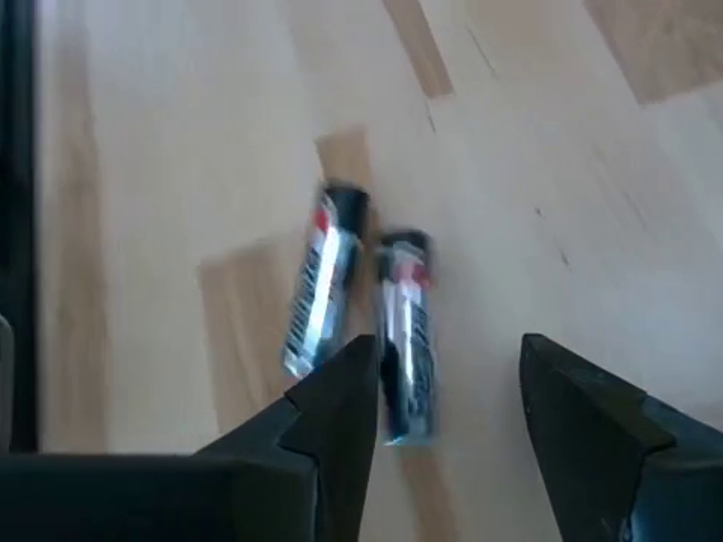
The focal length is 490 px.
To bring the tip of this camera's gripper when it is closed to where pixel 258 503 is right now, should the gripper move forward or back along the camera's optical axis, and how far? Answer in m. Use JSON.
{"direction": "back", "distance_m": 0.064}

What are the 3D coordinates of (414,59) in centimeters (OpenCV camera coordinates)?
(1.7, -6.5, 14.9)

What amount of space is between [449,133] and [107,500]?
0.123 meters

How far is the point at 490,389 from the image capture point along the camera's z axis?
11.3 cm

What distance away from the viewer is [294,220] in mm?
142

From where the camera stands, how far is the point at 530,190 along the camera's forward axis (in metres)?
0.125

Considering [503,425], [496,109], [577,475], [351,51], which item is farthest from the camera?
[351,51]

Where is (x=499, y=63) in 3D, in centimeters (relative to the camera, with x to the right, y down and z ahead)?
(4.0, -6.0, 14.0)

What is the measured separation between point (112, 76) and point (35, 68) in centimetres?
3.9

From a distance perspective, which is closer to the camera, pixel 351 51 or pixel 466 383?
pixel 466 383

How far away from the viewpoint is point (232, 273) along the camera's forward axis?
14.3 cm

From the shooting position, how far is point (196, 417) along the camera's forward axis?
0.431ft

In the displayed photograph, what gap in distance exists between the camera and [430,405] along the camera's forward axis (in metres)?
0.108

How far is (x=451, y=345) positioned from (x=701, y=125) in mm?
85

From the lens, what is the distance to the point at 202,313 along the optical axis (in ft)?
0.463

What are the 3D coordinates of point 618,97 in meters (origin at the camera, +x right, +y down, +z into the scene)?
(0.069, -0.047, 0.126)

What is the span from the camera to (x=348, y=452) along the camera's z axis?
0.261ft

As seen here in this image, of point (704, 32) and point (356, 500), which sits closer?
point (356, 500)

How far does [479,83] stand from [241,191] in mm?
77

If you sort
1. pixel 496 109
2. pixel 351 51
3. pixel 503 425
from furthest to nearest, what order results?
pixel 351 51, pixel 496 109, pixel 503 425

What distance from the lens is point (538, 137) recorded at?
129 millimetres

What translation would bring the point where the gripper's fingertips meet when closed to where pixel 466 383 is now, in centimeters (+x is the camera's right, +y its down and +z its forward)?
(0.6, 0.7, 0.7)

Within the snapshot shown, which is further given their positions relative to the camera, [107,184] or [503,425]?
[107,184]

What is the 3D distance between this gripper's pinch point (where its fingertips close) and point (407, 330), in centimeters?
1.1

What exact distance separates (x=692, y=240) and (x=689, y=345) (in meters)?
0.025

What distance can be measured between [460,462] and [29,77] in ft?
0.688

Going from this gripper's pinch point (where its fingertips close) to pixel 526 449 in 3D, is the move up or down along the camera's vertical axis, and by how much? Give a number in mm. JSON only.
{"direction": "down", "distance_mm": 20}
